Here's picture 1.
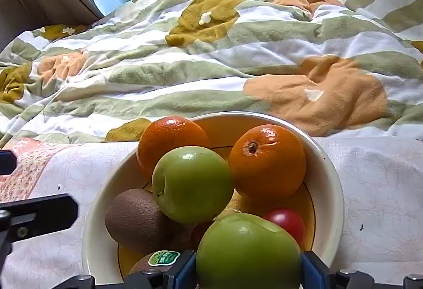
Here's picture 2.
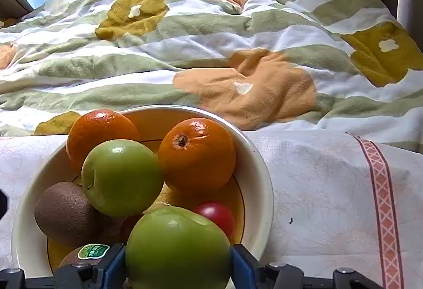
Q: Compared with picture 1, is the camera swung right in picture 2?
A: Yes
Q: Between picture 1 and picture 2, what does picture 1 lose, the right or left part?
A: Right
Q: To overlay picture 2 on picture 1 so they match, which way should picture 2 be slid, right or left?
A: Right
